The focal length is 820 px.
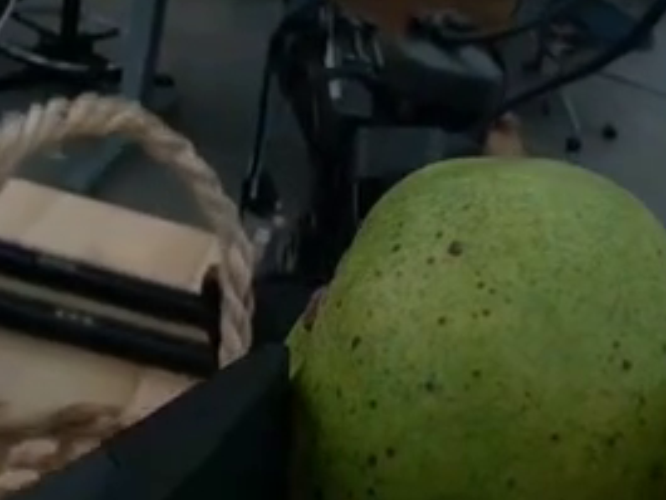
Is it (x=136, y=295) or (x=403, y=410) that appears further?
(x=136, y=295)

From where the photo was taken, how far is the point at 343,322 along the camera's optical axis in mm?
102

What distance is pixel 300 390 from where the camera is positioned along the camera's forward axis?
0.343 ft

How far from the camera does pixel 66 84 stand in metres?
2.737

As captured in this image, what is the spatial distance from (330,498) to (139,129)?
19.2 centimetres

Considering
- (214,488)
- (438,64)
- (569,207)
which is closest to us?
(214,488)

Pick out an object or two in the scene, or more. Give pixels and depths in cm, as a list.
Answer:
- green pear (498,418): 9.1 cm

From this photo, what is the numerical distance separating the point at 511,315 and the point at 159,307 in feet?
1.902

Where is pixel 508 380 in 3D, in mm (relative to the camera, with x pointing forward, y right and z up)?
(91, 20, -15)

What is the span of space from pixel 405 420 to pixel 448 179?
1.36 inches

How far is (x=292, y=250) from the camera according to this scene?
15.35 inches

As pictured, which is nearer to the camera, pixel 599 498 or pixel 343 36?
pixel 599 498

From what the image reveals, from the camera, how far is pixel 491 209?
0.337 feet

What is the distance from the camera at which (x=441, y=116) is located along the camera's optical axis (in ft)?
1.419

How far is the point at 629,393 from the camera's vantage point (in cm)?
9.2

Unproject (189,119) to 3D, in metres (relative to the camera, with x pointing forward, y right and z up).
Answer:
(2.721, -0.457, 0.426)

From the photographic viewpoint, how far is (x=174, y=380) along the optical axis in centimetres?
60.7

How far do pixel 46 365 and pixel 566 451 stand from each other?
548mm
